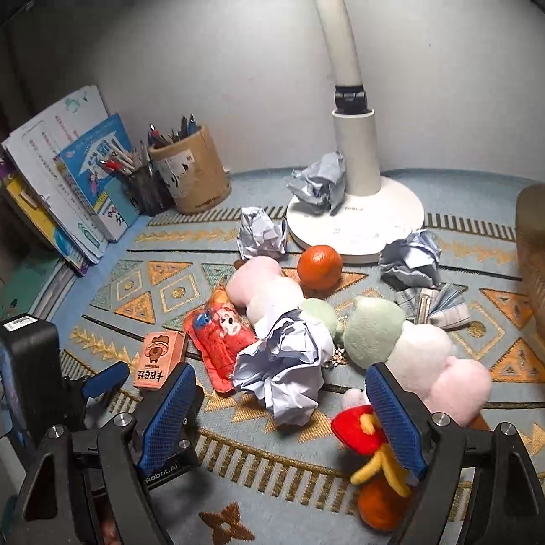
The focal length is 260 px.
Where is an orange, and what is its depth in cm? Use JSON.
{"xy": [320, 263], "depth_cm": 21.0}
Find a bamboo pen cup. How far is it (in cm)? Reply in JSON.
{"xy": [190, 165], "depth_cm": 31.4}
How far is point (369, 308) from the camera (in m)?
0.160
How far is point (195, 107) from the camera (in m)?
0.311
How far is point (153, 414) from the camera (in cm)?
7.5
